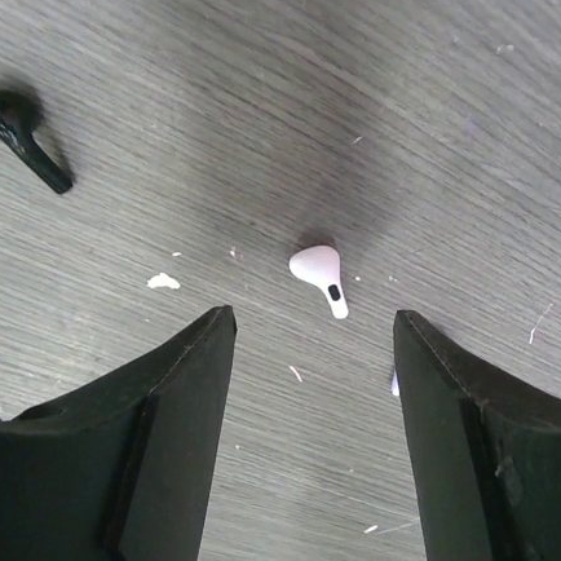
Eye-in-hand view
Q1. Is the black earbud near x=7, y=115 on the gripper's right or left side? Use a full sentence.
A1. From the hand's current position, the black earbud near x=7, y=115 is to the left.

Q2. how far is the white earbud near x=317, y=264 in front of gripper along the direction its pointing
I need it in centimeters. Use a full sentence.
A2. The along-axis distance from the fingertips to the white earbud near x=317, y=264 works out to 2.1 centimeters.

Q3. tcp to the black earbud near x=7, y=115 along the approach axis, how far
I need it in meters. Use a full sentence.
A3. In the gripper's forward direction, the gap from the tips to the black earbud near x=7, y=115 measures 0.031 meters.

